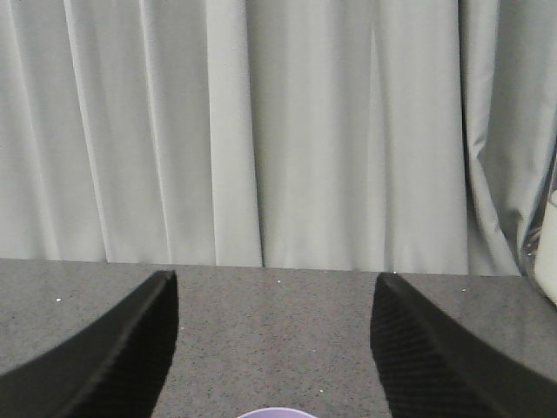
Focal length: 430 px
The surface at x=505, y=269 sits 78.5 cm from the camera.
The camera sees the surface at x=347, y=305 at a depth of 71.9 cm.
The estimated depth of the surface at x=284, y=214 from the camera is 82.9 cm.
